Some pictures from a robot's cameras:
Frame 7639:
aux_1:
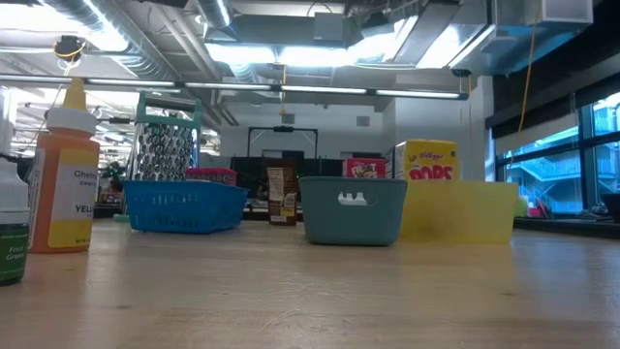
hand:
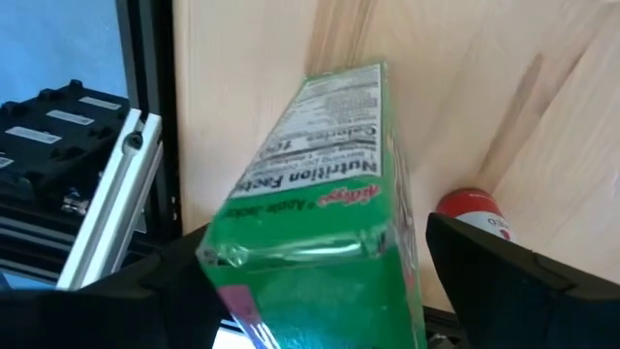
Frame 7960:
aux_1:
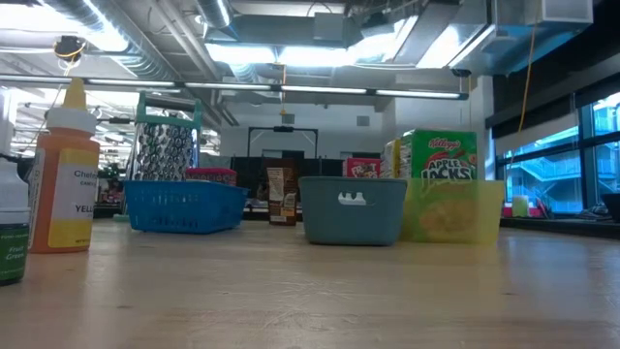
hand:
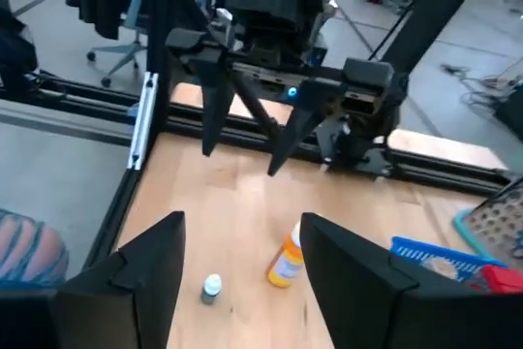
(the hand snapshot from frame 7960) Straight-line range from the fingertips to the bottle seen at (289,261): 10.2 inches.
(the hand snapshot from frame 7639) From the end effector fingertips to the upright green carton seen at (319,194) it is 1.8 inches.
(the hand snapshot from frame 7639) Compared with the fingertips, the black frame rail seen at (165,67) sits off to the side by 3.5 inches to the left.
